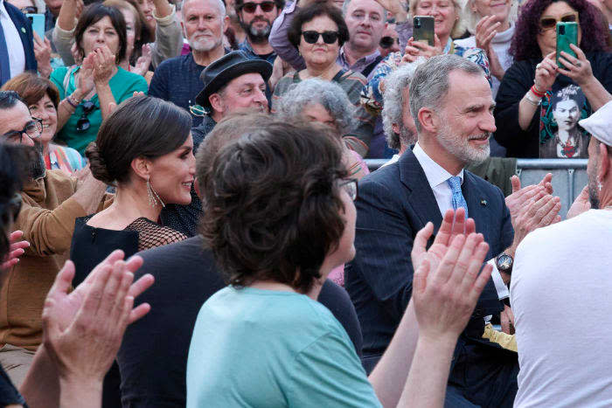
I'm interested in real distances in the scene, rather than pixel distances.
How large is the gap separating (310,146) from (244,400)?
0.63 metres

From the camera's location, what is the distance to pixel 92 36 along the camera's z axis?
13.7 metres

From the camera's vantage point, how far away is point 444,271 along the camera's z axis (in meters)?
4.12

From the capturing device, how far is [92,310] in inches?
144

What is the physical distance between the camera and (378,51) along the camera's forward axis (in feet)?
44.3

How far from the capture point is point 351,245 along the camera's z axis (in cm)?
404

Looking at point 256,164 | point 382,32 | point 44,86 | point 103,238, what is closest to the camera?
point 256,164

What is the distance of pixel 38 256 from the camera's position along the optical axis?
8.43m

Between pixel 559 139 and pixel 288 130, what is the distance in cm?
809

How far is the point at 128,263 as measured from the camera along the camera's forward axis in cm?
383

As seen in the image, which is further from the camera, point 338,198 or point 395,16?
point 395,16

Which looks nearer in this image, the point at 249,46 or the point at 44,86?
the point at 44,86

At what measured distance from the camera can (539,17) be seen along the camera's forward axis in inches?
481

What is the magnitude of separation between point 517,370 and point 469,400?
293 millimetres

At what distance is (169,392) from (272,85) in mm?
9017

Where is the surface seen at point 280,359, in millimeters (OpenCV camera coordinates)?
(-57, 345, 3549)

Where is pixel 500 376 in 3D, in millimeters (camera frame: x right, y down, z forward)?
(885, 788, 7283)

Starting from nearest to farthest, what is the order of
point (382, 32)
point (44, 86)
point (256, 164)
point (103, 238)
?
point (256, 164)
point (103, 238)
point (44, 86)
point (382, 32)

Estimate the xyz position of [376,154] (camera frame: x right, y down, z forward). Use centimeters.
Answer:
(54, -38, 1229)

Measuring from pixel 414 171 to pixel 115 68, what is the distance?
21.4 feet

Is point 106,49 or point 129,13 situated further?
point 129,13

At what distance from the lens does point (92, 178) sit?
8.34 m

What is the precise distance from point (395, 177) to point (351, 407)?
12.4 feet
